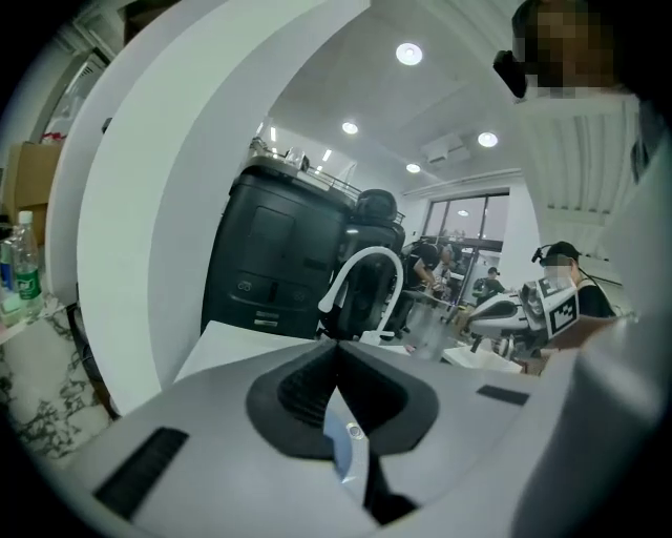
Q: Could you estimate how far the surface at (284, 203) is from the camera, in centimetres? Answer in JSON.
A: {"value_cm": 57.5}
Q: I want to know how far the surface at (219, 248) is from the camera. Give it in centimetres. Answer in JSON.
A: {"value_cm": 52.1}
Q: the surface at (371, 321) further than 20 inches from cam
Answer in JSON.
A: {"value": true}
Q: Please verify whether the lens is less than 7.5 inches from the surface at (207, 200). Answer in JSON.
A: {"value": false}
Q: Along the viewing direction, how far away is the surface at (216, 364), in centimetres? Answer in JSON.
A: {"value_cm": 26.5}
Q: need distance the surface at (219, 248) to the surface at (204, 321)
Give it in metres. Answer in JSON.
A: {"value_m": 0.323}
